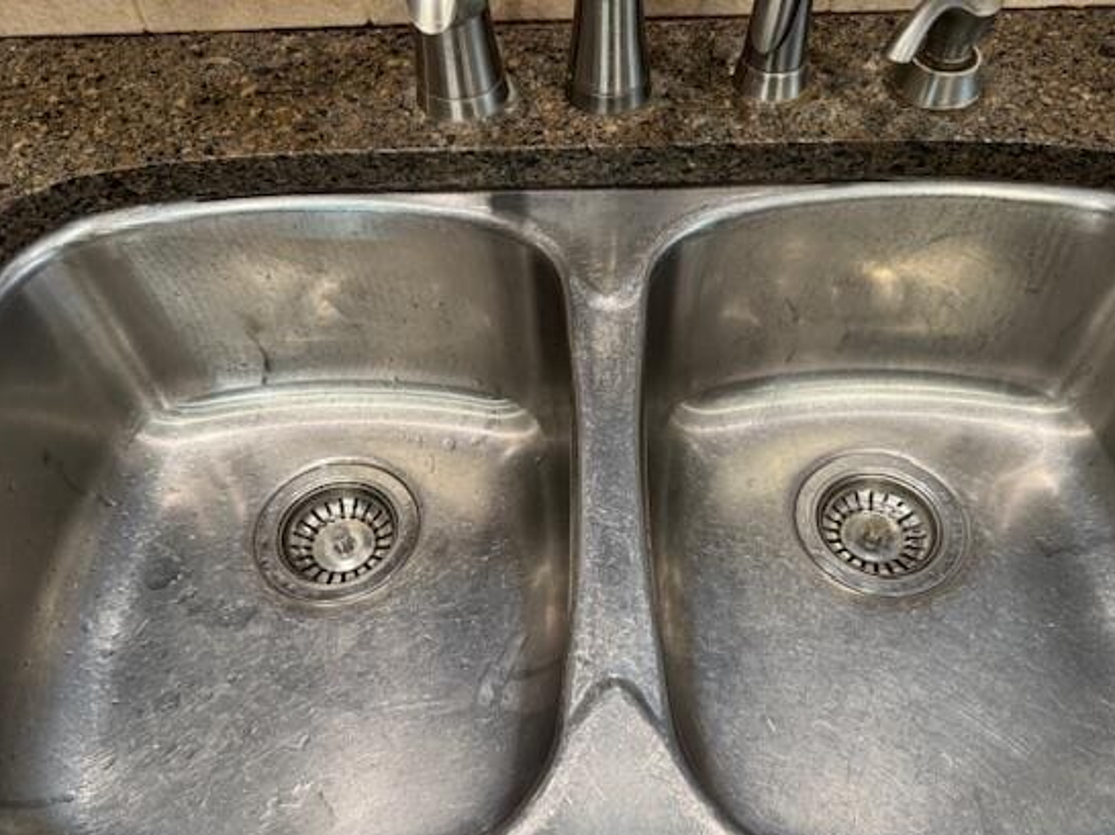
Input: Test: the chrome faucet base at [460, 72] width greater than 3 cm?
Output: Yes.
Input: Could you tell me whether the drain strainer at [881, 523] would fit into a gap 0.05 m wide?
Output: No.
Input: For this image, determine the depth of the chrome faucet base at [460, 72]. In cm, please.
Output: 77.0 cm.
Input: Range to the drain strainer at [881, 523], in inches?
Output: 32.9 in.
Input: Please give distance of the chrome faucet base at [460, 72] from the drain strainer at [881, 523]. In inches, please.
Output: 15.3 in.
